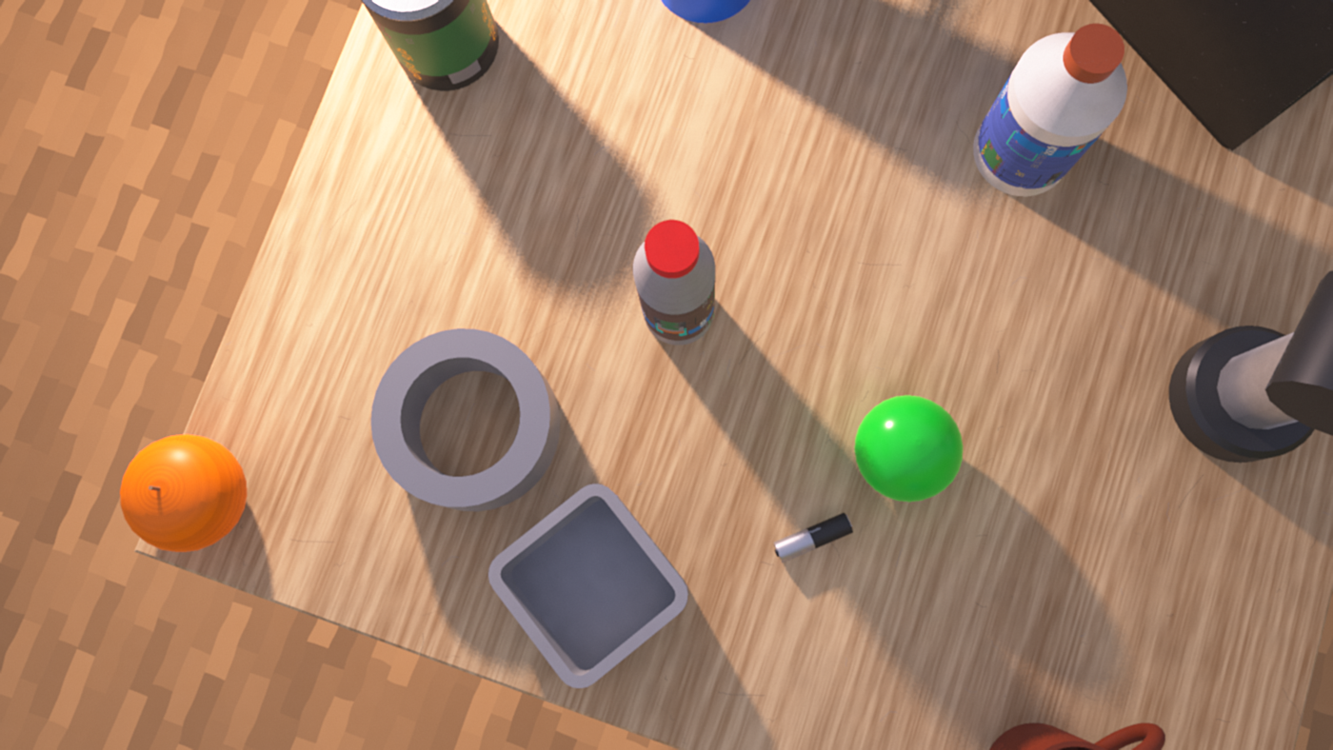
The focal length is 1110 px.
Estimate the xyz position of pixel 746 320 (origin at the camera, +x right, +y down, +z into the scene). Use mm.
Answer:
(54, -37, 754)

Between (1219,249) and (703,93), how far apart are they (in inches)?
14.41

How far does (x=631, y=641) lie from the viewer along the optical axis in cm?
67.8

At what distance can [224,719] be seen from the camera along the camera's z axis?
4.580 feet

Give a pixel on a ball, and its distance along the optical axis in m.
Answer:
[908, 448], 0.669 m

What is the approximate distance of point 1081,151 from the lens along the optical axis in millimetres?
691

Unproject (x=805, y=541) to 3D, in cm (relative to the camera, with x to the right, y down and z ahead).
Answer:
(8.8, 10.6, 71.2)

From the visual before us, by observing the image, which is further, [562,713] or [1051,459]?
[562,713]

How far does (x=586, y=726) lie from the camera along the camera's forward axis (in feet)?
4.52

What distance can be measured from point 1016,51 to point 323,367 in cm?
52.8

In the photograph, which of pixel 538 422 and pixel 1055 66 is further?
pixel 538 422

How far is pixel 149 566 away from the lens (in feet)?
4.70

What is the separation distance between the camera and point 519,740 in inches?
54.26

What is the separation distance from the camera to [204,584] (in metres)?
1.43

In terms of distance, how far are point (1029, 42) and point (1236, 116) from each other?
14.5cm

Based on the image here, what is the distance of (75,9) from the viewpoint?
5.176ft

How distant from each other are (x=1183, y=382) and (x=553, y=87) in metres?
0.47

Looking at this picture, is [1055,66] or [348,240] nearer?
[1055,66]
